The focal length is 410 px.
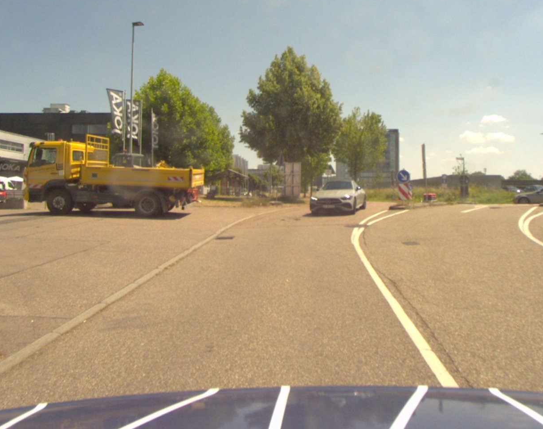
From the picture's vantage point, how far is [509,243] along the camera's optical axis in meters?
9.20

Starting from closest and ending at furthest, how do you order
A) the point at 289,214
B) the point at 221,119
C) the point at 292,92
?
1. the point at 289,214
2. the point at 292,92
3. the point at 221,119

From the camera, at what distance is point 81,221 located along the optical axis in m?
14.4

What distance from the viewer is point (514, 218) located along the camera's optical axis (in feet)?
45.7

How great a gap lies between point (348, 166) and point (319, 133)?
19.4m

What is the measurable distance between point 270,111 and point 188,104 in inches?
446

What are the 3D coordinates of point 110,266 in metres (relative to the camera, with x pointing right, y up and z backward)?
(-3.07, -0.98, -7.98)

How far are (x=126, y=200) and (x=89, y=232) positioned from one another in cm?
315

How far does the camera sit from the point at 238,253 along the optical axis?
31.0 feet

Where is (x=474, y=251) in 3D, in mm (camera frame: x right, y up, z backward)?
(4303, -770, -8498)

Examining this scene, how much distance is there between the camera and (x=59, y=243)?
10.3 meters

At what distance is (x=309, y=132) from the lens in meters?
25.3

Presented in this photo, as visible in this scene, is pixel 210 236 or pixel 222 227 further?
pixel 222 227

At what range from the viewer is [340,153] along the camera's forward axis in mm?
43722

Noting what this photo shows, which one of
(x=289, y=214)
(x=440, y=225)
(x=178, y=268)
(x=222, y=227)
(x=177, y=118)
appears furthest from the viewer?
(x=177, y=118)

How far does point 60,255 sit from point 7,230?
4.33 m

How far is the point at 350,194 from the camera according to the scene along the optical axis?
56.3 feet

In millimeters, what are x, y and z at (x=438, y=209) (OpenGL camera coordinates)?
(7696, 261, -18395)

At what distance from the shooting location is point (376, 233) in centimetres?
1182

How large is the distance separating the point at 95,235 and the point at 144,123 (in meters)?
25.3

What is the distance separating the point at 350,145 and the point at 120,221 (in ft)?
103

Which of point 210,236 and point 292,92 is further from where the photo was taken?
point 292,92

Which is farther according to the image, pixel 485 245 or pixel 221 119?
pixel 221 119
